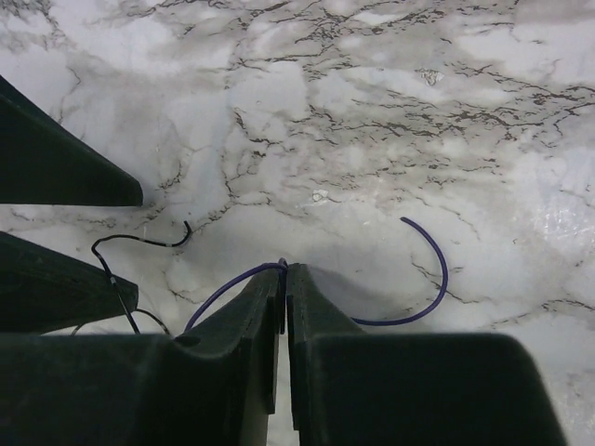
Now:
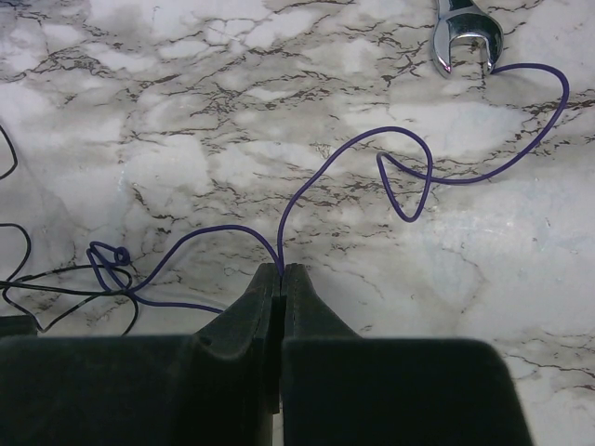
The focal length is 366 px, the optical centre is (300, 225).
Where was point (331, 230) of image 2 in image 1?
[428, 162]
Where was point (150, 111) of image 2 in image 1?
[257, 39]
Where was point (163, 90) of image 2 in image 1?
[271, 18]
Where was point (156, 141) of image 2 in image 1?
[261, 68]
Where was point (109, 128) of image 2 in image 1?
[219, 56]
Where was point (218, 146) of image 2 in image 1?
[320, 72]
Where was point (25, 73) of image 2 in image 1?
[155, 8]
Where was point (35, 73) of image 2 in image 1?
[163, 7]
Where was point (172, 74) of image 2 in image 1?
[281, 2]
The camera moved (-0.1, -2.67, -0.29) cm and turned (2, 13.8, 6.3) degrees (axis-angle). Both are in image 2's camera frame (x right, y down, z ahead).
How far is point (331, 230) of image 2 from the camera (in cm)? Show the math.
Match in image 1: (428, 162)
Lens distortion: small
Corrected for the turn = (428, 162) rotated by (-2, -13.8, -6.3) degrees = (328, 170)
Disparity in y = 170 - 230 = -60 px
Pixels from centre = 170 - 225 = -55 px
Depth = (focal length * move down - pixels from centre * move ahead) / disparity = (366 * (-2.67) - (-55) * (-0.29)) / (-60) = (-977.22 - 15.95) / (-60) = -993.17 / (-60) = 16.6 cm
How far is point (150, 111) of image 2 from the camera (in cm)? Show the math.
Match in image 1: (257, 39)
Lens distortion: small
Corrected for the turn = (257, 39) rotated by (-2, -13.8, -6.3) degrees = (144, 54)
Disparity in y = 54 - 111 = -57 px
Pixels from centre = 54 - 225 = -171 px
Depth = (focal length * move down - pixels from centre * move ahead) / disparity = (366 * (-2.67) - (-171) * (-0.29)) / (-57) = (-977.22 - 49.59) / (-57) = -1026.81 / (-57) = 18.0 cm
